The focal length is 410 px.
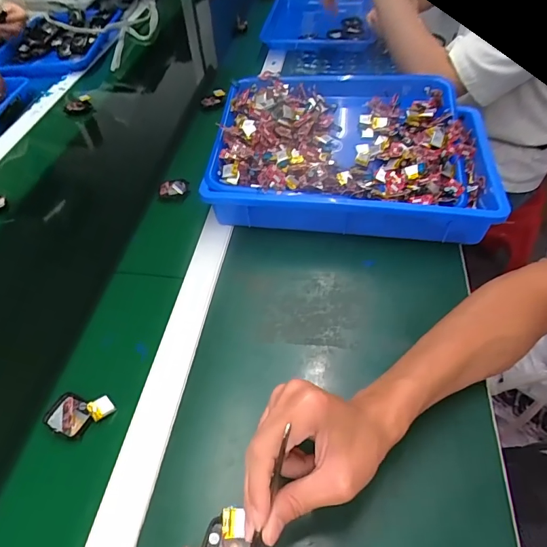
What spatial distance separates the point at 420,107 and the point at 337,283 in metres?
0.30

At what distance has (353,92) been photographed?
2.112 ft

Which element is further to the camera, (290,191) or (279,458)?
(290,191)

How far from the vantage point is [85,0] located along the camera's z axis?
1.07 metres

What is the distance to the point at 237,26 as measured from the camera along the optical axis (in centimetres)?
103.1

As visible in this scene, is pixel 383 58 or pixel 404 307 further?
pixel 383 58

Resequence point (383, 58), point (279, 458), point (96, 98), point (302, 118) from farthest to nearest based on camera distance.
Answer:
1. point (96, 98)
2. point (383, 58)
3. point (302, 118)
4. point (279, 458)

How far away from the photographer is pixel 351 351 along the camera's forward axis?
0.43 metres

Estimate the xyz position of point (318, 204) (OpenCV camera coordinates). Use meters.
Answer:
(0.055, -0.084, 0.499)

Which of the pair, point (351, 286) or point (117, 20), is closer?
point (351, 286)

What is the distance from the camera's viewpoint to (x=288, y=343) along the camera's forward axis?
0.44 metres

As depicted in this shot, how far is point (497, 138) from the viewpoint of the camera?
802mm

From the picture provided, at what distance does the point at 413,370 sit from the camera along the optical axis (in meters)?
0.36

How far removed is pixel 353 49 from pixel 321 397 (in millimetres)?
800

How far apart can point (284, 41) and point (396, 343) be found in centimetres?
71.5

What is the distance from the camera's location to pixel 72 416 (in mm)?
394

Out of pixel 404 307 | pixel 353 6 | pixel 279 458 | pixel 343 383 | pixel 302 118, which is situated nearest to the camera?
pixel 279 458

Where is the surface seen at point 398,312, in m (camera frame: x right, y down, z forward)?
(0.140, 0.044, 0.457)

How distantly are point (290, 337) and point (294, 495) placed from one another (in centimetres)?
18.1

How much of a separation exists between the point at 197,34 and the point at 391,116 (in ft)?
4.18

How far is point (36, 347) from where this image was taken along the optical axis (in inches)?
29.31

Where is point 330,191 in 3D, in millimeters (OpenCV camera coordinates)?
(72, -103, 514)

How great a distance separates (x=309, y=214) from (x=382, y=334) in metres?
0.18
